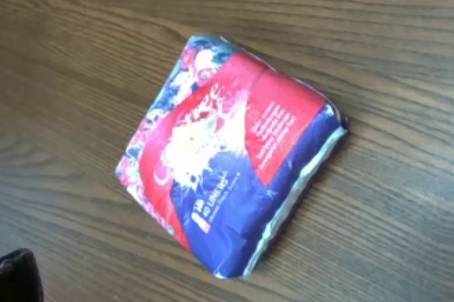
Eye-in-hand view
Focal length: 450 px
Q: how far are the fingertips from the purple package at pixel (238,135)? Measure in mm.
Approx. 190 mm
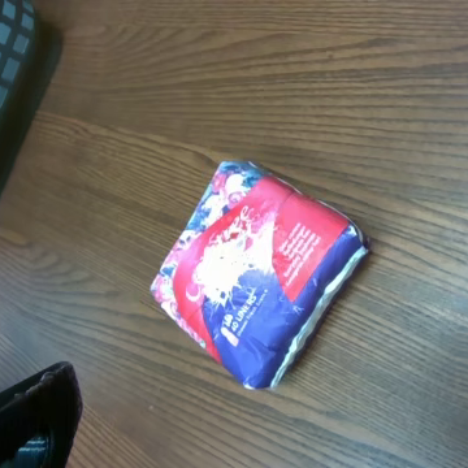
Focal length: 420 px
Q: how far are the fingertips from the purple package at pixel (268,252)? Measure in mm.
Approx. 191 mm
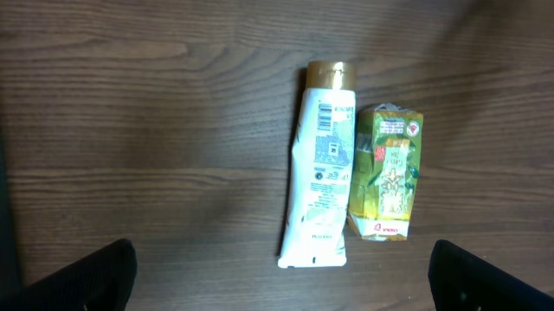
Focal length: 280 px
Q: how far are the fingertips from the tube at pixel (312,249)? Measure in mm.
Approx. 204 mm
